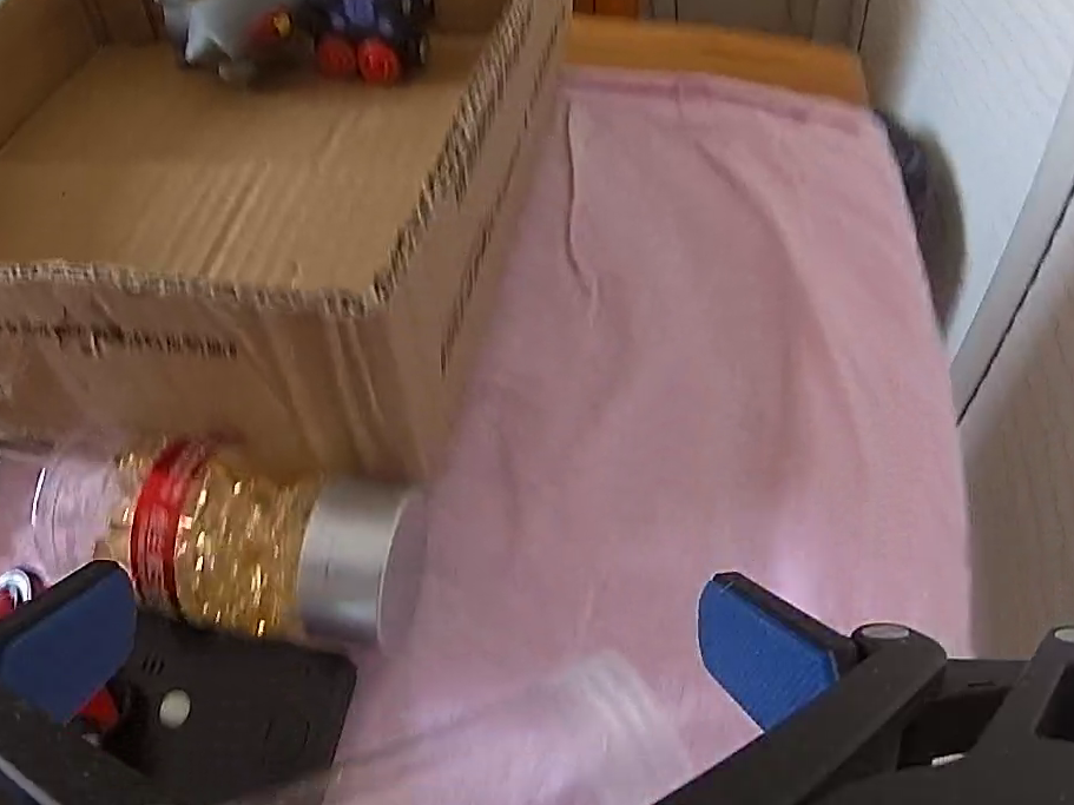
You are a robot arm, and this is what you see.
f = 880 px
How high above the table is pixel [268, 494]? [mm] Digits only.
37
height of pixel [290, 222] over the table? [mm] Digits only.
20
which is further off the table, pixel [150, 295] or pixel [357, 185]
pixel [150, 295]
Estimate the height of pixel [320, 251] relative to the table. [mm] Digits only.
19
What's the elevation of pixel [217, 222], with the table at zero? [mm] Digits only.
19
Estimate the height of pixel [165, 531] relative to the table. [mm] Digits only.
40
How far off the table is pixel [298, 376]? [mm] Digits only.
58
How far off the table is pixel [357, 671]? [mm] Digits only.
0
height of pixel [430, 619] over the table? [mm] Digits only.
0
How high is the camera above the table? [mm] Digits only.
200
